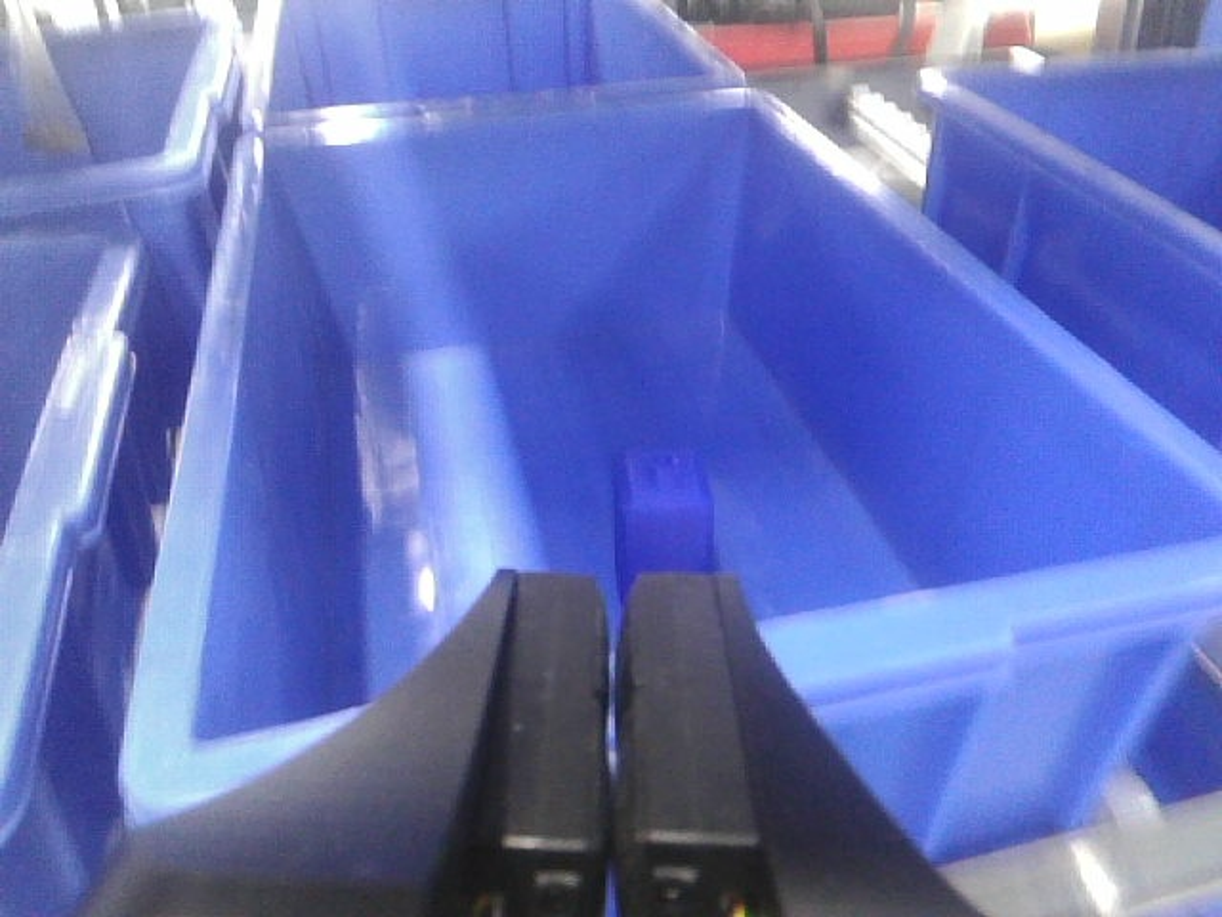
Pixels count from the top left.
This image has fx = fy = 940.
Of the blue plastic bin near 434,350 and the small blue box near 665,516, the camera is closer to the small blue box.
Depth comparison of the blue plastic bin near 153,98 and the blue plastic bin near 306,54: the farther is the blue plastic bin near 306,54.
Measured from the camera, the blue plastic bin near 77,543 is 316 mm away.
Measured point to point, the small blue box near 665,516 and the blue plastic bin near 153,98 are 533 mm apart.
